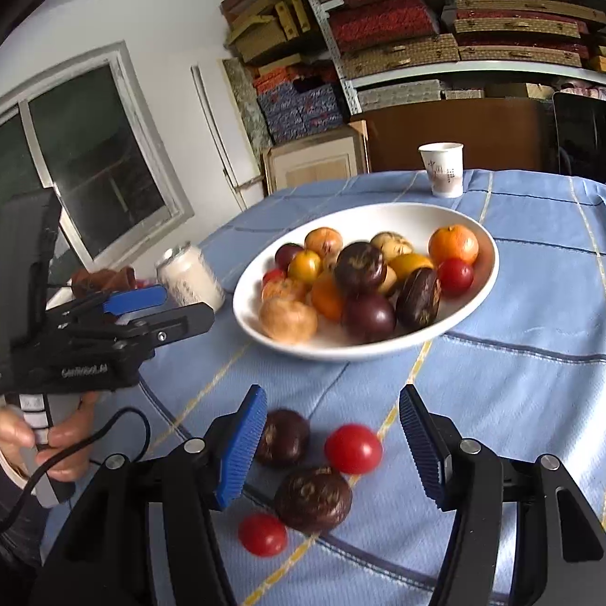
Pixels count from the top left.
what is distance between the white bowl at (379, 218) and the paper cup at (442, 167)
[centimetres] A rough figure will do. 15 centimetres
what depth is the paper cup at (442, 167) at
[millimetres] 378 millimetres
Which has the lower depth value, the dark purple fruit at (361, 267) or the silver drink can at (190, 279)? the dark purple fruit
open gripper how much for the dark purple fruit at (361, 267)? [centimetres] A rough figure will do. 4 centimetres
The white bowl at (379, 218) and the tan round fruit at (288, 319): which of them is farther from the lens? the white bowl
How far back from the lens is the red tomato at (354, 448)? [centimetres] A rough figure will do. 14 centimetres
